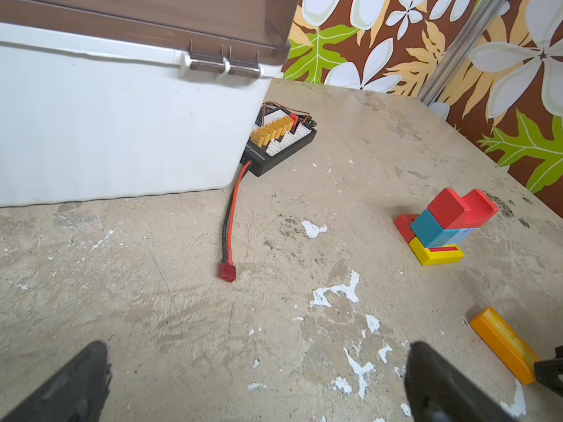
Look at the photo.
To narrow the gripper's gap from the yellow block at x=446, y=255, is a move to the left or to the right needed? right
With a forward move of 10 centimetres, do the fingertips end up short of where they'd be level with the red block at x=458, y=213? yes
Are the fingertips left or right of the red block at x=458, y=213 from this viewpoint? left
